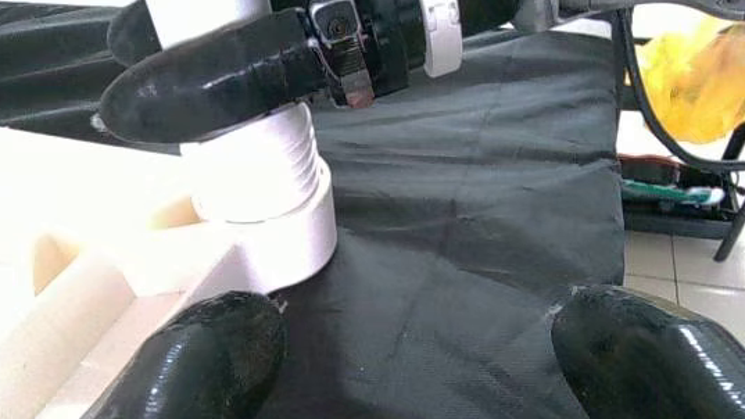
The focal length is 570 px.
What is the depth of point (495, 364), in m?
0.208
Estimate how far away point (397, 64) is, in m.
0.177
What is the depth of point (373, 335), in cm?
22.5
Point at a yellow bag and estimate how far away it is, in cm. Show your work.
Position in the image: (715, 77)
Edges: (701, 23), (740, 124)
Size in pixels = √((740 - 701)² + (124 - 23)²) = 108 px
Real size ≈ 16.3 cm
Distance = focal length · real size / size in pixels = 570 · 16.3 / 108 = 86.0 cm
